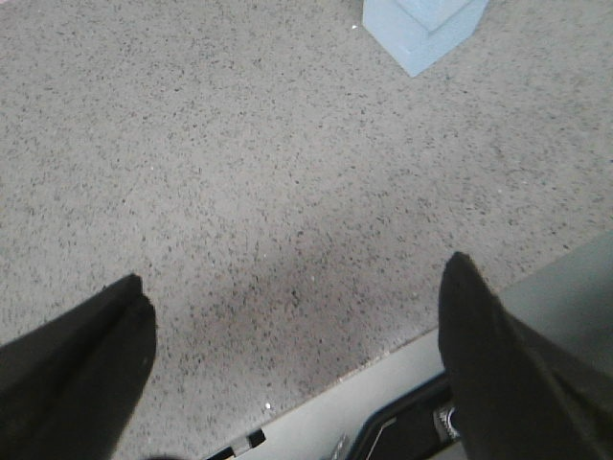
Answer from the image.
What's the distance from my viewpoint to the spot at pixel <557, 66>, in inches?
13.8 in, roughly.
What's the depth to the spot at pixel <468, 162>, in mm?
It's roughly 334 mm from the lens.
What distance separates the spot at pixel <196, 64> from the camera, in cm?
That's 36.6 cm.
